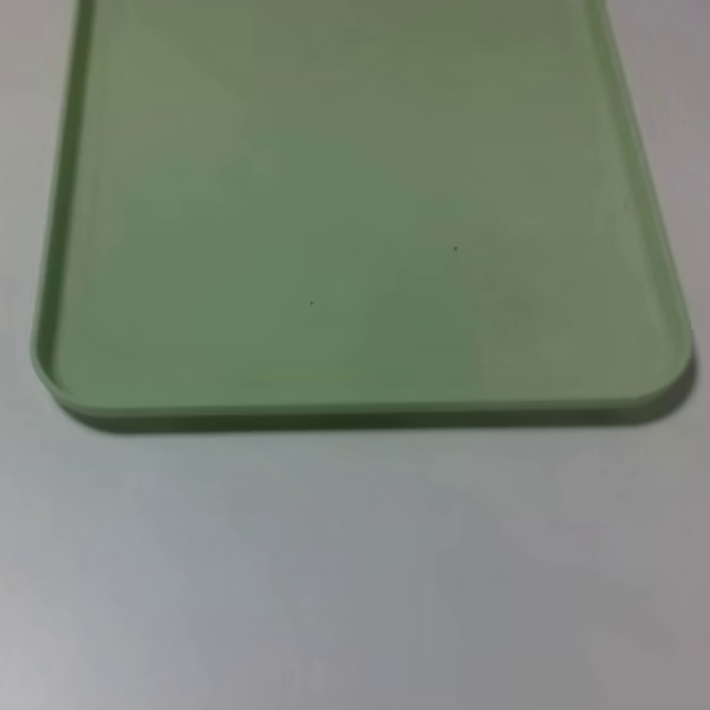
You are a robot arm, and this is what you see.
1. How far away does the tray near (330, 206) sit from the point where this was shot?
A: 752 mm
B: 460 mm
B
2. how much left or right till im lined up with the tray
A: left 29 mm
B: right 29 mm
B
